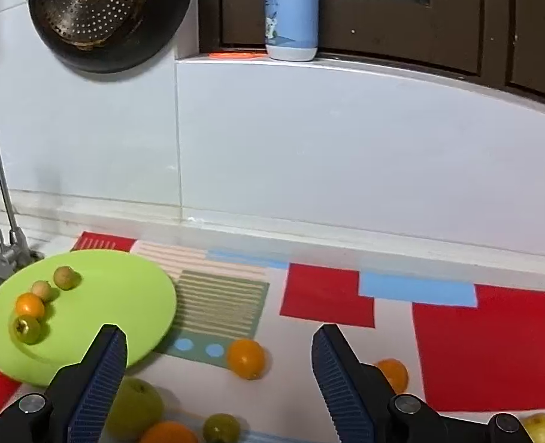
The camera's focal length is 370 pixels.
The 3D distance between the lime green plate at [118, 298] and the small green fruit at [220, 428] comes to 206 mm.
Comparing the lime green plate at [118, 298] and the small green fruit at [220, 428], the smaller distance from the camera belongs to the small green fruit.
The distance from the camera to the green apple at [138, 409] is 222 mm.
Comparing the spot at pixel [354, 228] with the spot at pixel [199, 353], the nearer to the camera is the spot at pixel [199, 353].
